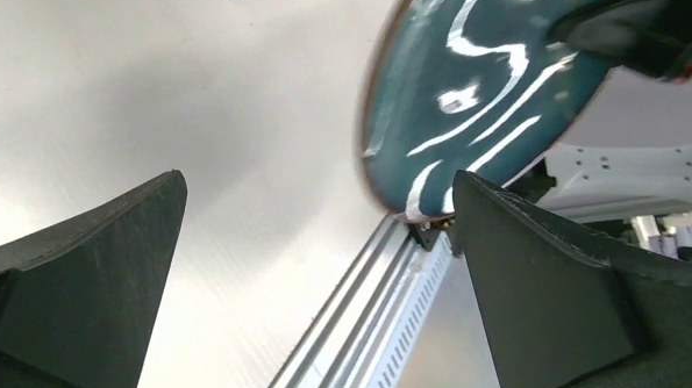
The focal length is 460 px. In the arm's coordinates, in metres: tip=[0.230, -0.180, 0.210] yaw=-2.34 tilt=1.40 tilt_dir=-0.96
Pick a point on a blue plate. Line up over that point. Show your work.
Blue plate: pixel (473, 93)
Spot straight below the gripper: (75, 251)
Error right in the picture ≈ 0.104 m
Error up in the picture ≈ 0.070 m
Picture right, in the arm's axes = (cos(yaw), sin(yaw)) = (cos(-2.34), sin(-2.34)) = (-0.696, -0.718)
Picture up, in the arm's axes = (-sin(yaw), cos(yaw)) = (0.718, -0.696)
Move = error right * picture right + error up * picture up = 0.104 * (-0.696, -0.718) + 0.070 * (0.718, -0.696) = (-0.022, -0.123) m
Goal = tip + move = (0.230, -0.180) + (-0.022, -0.123) = (0.208, -0.303) m
Distance to move = sqrt((-0.022)^2 + (-0.123)^2) = 0.125 m
Lined up already (within 0.02 m)? 0.125 >= 0.02, so no
